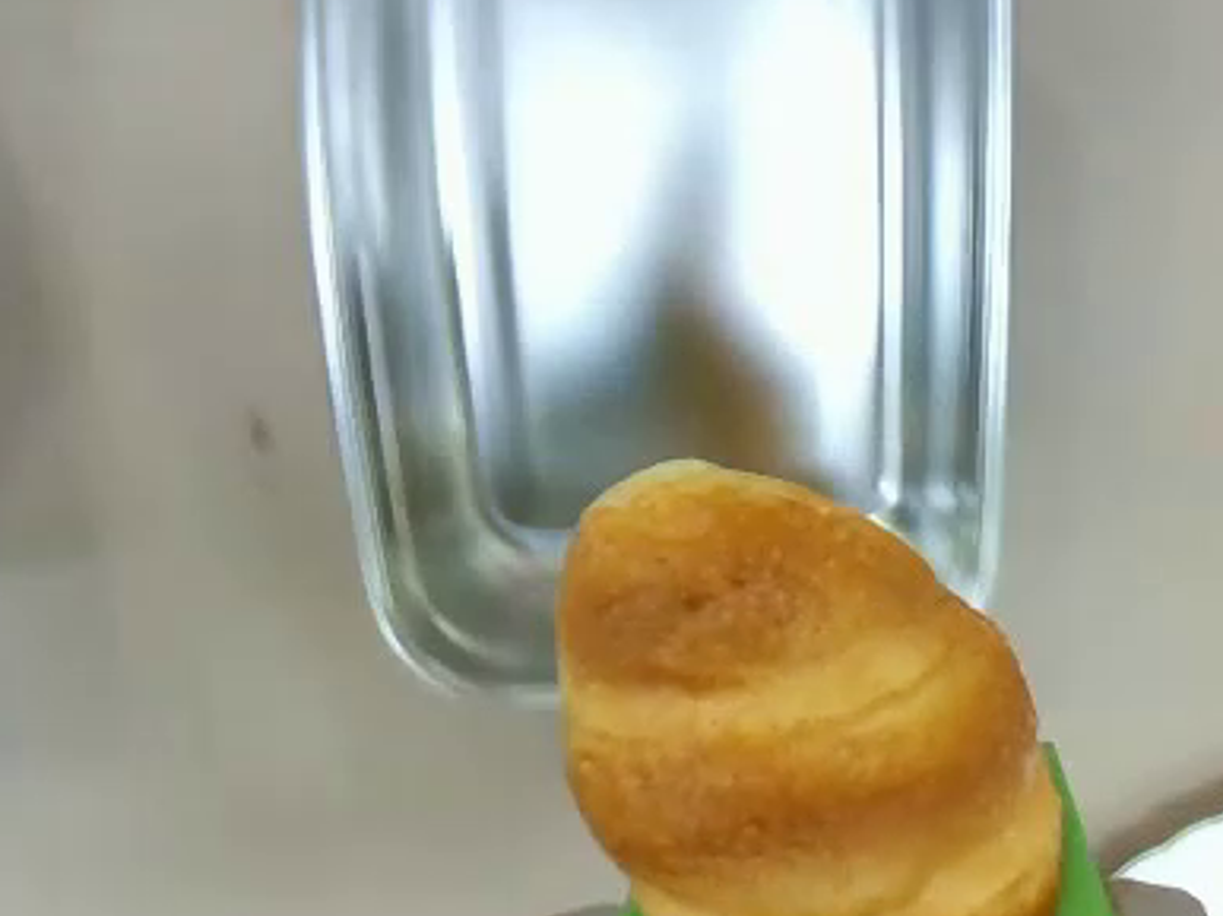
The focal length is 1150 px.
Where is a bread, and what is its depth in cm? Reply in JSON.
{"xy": [800, 730], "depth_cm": 10.4}
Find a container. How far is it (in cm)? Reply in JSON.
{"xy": [660, 71], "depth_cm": 24.0}
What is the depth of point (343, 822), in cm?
30.7
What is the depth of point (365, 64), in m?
0.211
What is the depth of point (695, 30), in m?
0.238
